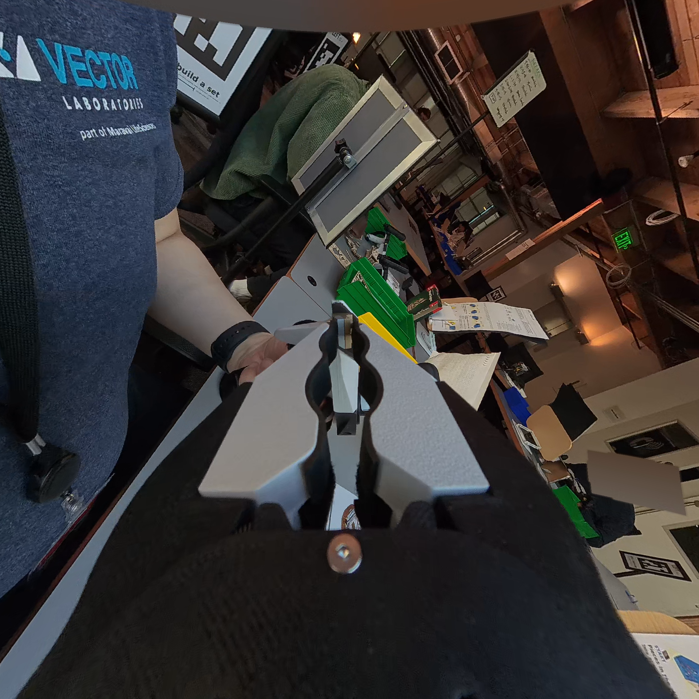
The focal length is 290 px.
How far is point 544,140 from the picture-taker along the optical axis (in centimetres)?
411.4

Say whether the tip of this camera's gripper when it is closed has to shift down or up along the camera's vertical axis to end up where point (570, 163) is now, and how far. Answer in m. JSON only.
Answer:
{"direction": "up", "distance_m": 2.670}

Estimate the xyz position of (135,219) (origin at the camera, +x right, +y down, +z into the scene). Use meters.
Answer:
(-0.147, -0.089, 0.202)

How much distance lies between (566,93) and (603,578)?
206.69 inches

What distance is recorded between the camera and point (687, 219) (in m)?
3.51

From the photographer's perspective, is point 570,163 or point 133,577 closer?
point 133,577

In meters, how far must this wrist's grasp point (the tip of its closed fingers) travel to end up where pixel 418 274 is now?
2.27

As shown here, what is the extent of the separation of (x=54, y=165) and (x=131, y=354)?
156 millimetres

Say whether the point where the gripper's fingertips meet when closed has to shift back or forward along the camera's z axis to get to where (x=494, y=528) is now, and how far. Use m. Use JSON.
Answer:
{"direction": "back", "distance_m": 0.096}

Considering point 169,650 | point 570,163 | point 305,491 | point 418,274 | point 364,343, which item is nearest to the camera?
point 169,650

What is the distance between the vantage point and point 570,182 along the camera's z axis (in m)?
4.37

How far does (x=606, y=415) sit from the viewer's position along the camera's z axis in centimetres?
445.0

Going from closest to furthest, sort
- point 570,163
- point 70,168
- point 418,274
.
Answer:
point 70,168 → point 418,274 → point 570,163

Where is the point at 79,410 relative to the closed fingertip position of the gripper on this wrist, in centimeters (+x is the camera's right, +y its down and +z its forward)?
(-19.2, 5.7, 5.7)

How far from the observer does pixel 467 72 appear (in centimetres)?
470.0

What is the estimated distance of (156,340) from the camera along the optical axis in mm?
437

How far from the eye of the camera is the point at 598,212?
4.51m

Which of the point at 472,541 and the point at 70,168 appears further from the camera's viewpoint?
the point at 70,168

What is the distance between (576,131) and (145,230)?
18.917 ft

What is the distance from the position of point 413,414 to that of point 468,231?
5.51 m

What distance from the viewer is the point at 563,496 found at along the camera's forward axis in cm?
181.3

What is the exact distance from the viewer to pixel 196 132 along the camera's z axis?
2.10 metres

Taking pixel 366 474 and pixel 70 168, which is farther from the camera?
pixel 70 168

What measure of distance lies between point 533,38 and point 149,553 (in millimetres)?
5626

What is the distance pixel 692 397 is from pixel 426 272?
461.3cm

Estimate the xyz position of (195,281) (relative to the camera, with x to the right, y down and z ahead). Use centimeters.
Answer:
(-17.1, -7.6, 32.5)

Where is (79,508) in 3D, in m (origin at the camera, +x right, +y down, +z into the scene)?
(-0.216, 0.127, 0.235)
